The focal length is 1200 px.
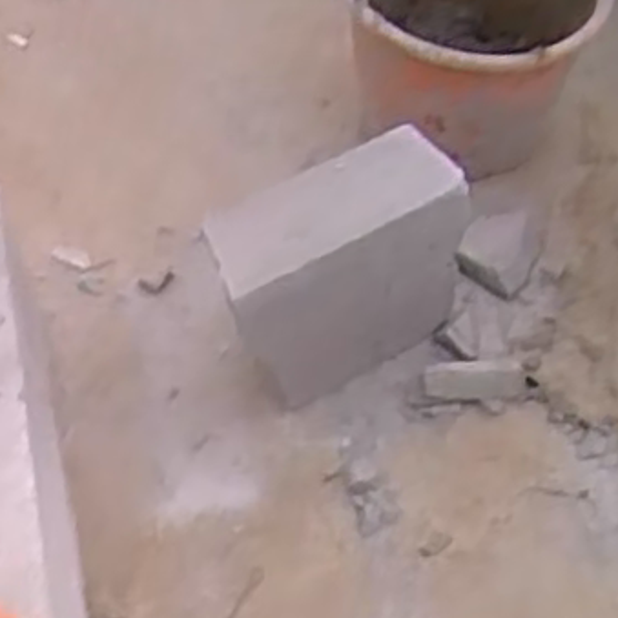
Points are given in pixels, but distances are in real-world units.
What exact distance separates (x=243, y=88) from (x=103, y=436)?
540mm

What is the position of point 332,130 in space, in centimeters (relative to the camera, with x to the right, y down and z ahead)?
(2.7, -21.3, 144.6)

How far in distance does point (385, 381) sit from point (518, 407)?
134mm

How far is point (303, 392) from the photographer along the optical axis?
1.221 m

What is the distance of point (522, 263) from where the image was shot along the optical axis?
1.329m

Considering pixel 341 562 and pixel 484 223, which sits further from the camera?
pixel 484 223

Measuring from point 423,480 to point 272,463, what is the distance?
5.86 inches

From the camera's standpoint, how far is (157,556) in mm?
1109

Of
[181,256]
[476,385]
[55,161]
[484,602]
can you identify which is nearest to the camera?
[484,602]

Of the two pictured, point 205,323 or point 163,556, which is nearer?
point 163,556

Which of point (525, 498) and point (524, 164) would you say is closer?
point (525, 498)

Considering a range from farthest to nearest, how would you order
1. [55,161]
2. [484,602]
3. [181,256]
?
[55,161], [181,256], [484,602]

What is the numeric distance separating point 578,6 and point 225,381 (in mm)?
546

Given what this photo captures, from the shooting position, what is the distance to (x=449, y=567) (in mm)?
1102

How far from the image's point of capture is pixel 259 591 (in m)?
1.095

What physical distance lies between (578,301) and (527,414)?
169 millimetres

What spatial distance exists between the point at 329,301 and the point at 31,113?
58.9 cm

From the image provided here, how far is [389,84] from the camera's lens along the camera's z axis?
4.385 ft

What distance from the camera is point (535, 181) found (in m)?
1.410

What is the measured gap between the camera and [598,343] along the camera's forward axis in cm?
126.2

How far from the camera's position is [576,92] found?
1.441 metres

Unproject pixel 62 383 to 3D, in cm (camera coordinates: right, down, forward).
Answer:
(-25.9, 7.9, 124.4)

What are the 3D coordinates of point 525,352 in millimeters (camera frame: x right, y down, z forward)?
(224, 46, 1258)
